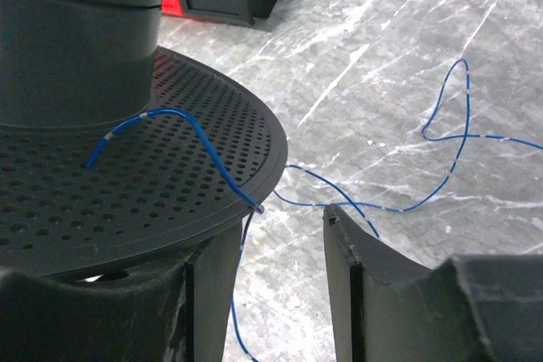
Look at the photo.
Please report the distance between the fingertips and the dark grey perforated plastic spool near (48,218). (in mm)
86 mm.
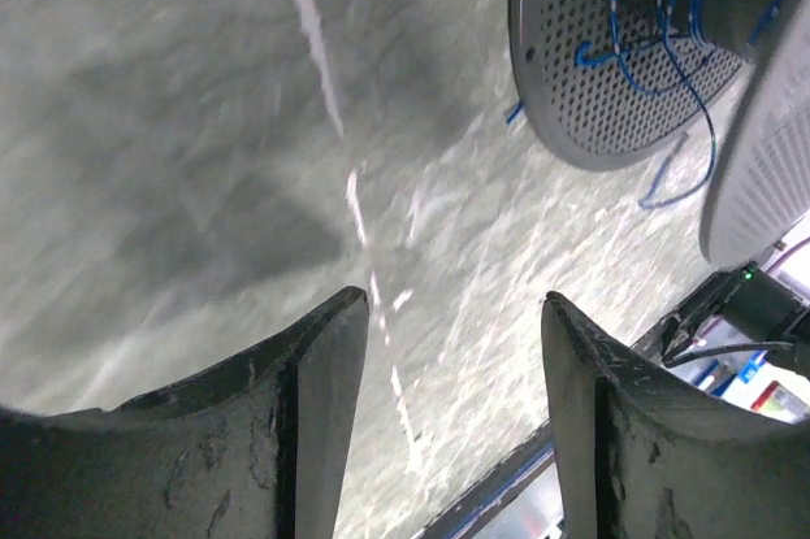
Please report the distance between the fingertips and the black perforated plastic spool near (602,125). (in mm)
98 mm.
